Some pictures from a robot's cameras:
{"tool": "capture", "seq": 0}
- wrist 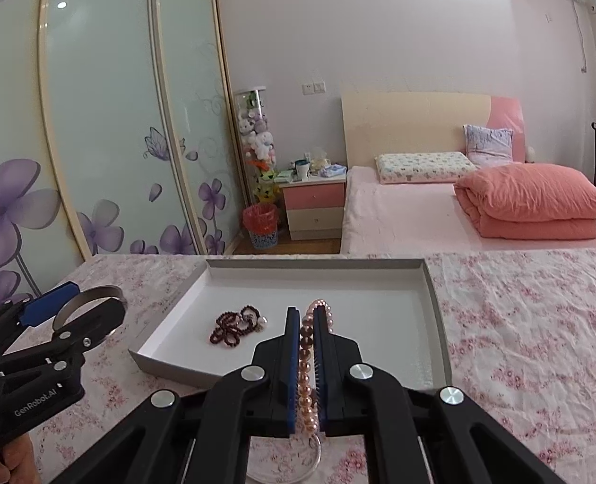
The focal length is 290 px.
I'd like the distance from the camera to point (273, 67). approx. 202 cm
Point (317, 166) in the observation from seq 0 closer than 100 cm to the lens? no
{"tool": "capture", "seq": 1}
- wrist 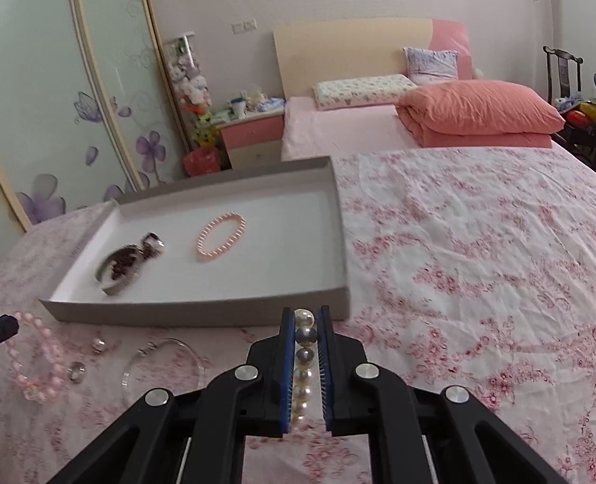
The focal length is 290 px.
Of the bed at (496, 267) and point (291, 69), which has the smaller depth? the bed at (496, 267)
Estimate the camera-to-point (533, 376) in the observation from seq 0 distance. approx. 20 cm
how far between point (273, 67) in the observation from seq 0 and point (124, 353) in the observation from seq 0 approx. 229 cm
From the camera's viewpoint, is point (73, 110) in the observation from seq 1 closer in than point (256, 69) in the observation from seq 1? yes
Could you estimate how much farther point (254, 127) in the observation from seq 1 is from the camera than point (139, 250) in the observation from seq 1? approx. 157 cm
